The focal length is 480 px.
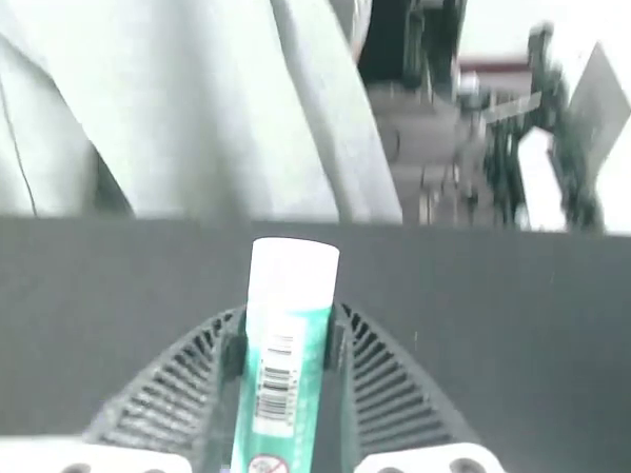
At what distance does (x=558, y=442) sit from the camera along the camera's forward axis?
1.084 feet

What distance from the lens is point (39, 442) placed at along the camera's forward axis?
398 mm

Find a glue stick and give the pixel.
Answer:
(284, 357)

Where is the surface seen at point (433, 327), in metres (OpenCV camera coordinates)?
(0.097, 0.075, 0.396)

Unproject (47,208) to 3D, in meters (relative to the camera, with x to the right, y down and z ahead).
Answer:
(-0.346, -0.037, 0.619)

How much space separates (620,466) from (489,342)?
11.3cm

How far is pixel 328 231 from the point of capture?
18.59 inches

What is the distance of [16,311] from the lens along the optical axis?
486mm

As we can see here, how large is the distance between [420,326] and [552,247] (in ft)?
0.447

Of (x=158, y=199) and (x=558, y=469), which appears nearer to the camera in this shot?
(x=558, y=469)

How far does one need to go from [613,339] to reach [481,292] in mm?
99

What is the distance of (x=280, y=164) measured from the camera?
53.6 centimetres

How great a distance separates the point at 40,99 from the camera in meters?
0.568

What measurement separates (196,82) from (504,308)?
0.371 meters

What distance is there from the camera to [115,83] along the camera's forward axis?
1.683ft

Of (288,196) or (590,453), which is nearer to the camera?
(590,453)

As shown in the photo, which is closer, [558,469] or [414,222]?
[558,469]

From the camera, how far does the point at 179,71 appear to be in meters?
0.497
